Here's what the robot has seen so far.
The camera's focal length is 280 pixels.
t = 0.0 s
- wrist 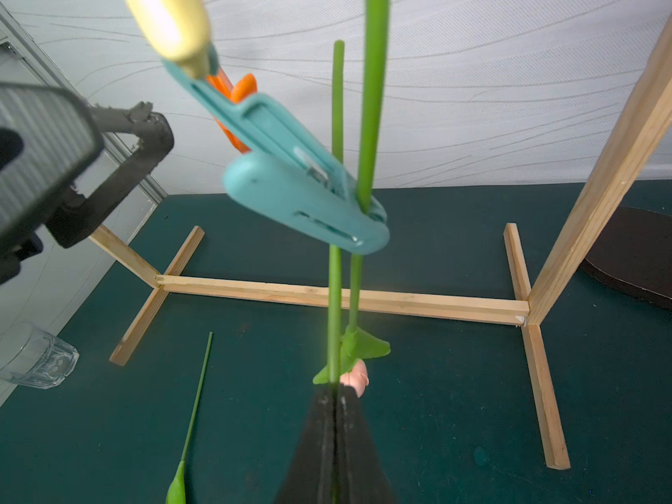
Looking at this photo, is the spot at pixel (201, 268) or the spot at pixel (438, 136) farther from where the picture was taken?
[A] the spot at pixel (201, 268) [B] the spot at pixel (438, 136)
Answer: A
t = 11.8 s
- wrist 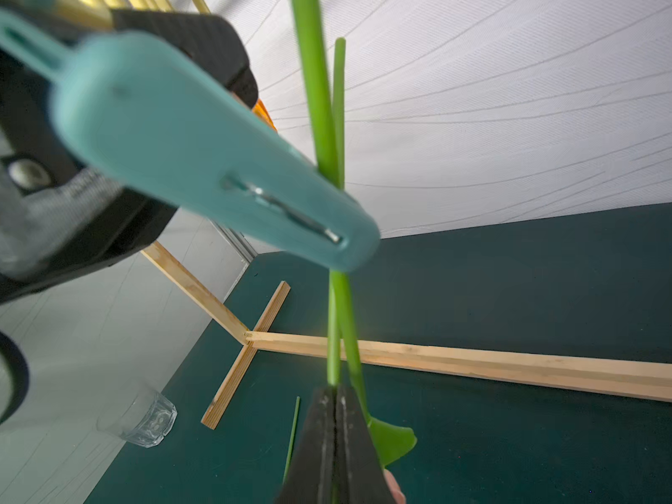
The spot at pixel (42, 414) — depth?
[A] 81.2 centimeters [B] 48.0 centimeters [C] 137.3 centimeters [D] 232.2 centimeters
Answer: B
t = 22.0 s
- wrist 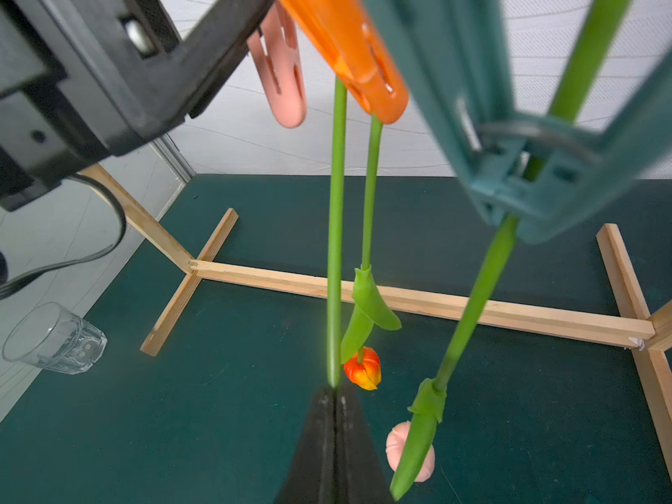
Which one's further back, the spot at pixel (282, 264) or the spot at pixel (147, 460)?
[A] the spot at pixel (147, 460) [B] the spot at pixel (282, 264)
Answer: B
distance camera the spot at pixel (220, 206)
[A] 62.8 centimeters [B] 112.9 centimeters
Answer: A
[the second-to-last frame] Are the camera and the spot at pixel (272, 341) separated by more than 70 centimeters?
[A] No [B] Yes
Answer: A
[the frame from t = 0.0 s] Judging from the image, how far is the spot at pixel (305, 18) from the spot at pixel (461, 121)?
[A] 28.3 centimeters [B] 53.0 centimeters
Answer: A
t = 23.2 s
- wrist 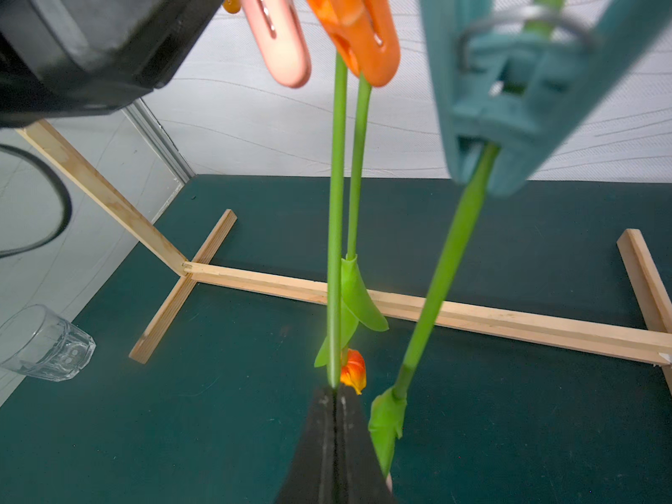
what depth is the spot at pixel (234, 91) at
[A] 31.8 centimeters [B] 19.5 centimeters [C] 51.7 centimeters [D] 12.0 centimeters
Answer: C
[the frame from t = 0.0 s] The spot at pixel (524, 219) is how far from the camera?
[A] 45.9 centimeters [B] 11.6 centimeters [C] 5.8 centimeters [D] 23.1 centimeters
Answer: A
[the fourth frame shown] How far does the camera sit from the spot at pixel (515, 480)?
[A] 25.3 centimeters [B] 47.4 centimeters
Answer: A
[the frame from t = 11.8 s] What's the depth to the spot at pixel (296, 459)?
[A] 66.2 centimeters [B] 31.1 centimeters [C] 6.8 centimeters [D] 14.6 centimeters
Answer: C
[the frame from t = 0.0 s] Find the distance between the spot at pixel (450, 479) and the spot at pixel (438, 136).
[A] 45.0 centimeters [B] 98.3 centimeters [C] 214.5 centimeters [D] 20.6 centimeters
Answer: A
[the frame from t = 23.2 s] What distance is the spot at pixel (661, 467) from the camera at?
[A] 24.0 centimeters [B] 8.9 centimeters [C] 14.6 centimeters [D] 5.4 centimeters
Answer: A
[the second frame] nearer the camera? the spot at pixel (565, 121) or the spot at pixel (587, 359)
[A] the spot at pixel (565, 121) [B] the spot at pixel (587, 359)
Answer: B
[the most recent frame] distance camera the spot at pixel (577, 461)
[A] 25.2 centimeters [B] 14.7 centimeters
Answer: A
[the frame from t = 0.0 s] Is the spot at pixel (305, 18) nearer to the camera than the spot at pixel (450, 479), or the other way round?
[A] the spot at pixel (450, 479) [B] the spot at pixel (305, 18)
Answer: A
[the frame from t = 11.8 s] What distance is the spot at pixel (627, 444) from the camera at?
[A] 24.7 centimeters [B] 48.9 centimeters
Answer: A
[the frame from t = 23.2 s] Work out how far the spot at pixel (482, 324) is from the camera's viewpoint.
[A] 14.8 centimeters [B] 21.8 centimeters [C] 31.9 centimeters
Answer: C
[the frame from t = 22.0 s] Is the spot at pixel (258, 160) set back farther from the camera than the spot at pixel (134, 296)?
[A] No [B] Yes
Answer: B
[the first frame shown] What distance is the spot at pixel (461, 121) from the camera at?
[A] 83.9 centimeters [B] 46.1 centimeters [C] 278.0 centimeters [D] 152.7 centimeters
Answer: B
